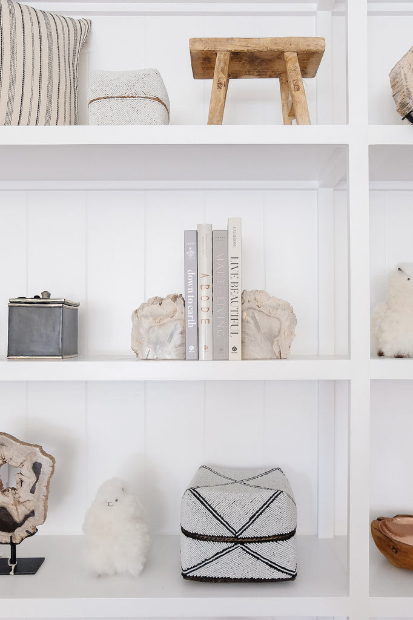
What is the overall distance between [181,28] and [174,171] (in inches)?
15.7

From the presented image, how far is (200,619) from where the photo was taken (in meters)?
1.18

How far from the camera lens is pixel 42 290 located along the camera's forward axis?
3.90ft

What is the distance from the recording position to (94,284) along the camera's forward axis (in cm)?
120

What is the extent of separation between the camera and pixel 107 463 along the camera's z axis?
3.92 ft

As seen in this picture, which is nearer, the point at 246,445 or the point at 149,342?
the point at 149,342

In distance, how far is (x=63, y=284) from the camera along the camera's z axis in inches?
47.1

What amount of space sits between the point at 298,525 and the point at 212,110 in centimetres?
98

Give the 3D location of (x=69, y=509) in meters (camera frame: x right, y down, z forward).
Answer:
(-0.34, 0.49, 1.18)

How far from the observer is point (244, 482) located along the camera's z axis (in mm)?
1051

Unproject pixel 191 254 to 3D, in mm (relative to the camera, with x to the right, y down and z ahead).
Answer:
(-30, -109, 946)

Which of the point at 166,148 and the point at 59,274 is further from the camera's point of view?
the point at 59,274

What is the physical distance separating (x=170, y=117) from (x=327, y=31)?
44 centimetres

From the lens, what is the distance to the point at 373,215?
1.21 meters

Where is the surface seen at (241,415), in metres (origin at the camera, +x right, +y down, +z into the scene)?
(0.09, 0.26, 1.20)

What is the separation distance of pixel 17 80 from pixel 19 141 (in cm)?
19

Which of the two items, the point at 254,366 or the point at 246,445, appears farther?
the point at 246,445

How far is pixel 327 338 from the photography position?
1193 mm

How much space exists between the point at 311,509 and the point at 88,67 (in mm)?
1223

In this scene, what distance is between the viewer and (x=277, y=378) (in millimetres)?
907

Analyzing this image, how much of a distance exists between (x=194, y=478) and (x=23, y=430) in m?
0.44
